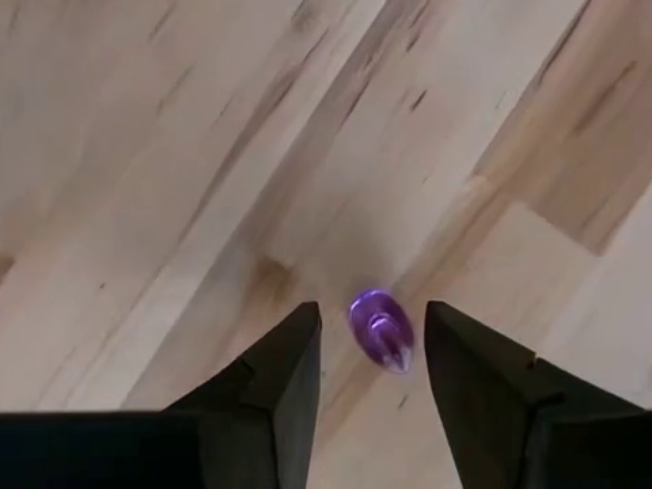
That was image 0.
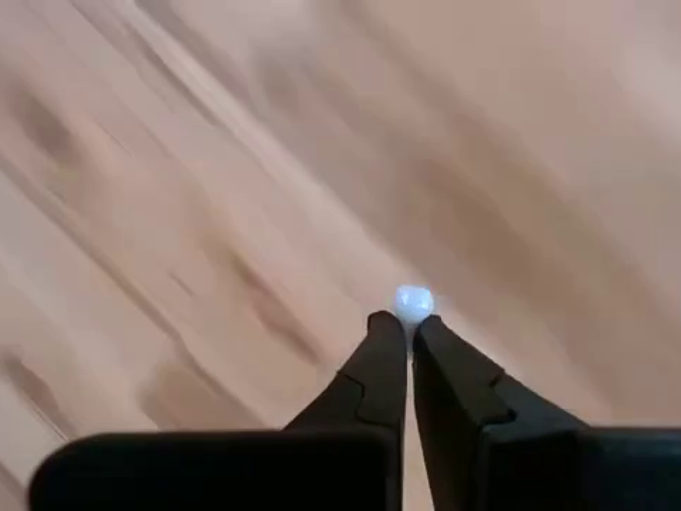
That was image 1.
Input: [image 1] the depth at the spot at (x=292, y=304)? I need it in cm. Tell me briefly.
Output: Roughly 18.0 centimeters.
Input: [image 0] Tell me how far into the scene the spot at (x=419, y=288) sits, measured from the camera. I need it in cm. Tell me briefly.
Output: Around 12.2 centimeters.
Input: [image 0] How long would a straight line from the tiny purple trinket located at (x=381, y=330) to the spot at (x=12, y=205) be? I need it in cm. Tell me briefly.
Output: Looks like 10.4 centimeters.
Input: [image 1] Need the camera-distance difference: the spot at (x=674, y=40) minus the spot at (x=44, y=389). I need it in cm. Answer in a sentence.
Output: I'd say -9.9 centimeters.
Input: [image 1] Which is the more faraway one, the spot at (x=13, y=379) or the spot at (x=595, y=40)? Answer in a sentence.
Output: The spot at (x=13, y=379) is the farther one.
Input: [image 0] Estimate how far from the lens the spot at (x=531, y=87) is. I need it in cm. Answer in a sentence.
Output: That's 12.0 centimeters.
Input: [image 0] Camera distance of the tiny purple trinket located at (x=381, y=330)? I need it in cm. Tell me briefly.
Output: Looks like 11.9 centimeters.
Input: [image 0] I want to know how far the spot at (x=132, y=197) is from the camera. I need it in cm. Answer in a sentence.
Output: Its depth is about 11.9 centimeters.
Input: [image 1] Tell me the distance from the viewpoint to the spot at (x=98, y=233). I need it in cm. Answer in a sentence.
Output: It's about 20.1 centimeters away.
